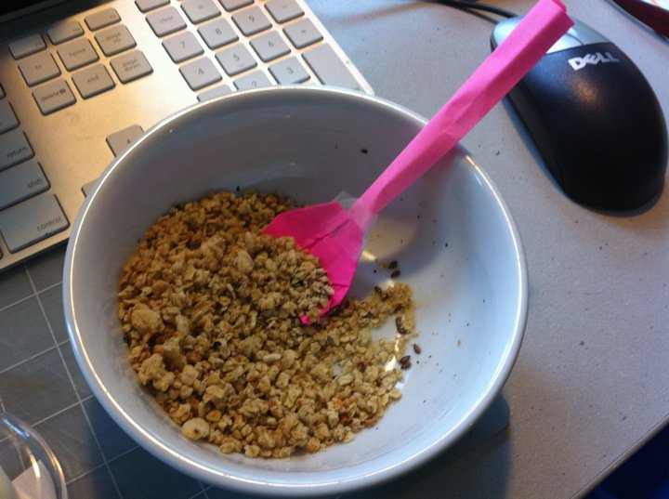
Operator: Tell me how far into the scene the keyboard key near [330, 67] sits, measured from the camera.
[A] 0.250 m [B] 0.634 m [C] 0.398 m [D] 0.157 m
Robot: [C]
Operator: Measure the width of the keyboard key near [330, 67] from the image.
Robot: 0.013 m.
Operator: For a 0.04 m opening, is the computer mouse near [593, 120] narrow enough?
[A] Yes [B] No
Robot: [B]
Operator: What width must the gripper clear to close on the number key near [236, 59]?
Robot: 0.018 m.
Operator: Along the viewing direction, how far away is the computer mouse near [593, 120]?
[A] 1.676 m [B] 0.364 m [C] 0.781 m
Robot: [B]
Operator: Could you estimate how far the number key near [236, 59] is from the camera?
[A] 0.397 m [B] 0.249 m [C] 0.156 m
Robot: [A]
